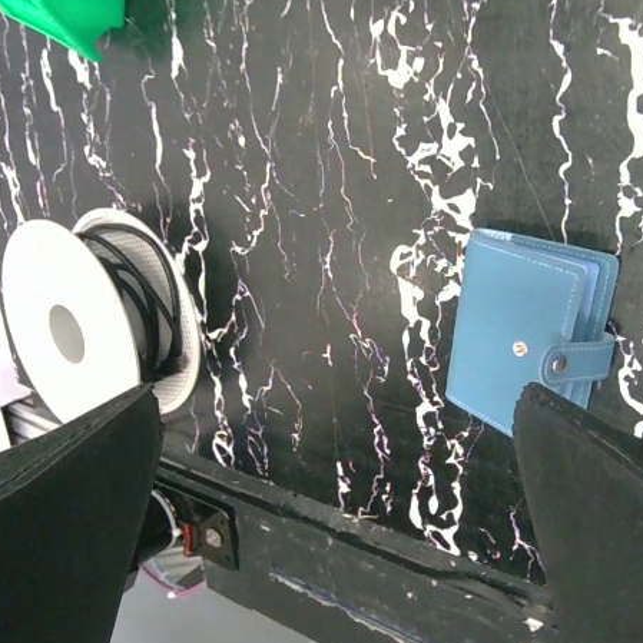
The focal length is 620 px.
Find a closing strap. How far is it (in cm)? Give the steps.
Location: (576, 360)
Endpoints: (539, 371), (612, 354)
Apparent span = sqrt((612 - 539)**2 + (371 - 354)**2) = 75 px
True span ~ 3.9 cm
Distance from the camera = focal length * true span / apparent span = 620 * 3.9 / 75 = 32.2 cm
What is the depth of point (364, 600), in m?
0.505
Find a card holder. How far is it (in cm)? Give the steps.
Location: (530, 337)
Endpoints: (456, 326), (615, 348)
Apparent span = sqrt((615 - 456)**2 + (348 - 326)**2) = 161 px
True span ~ 8.5 cm
Distance from the camera = focal length * true span / apparent span = 620 * 8.5 / 161 = 32.7 cm
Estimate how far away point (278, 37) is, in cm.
39.7
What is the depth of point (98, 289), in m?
0.486
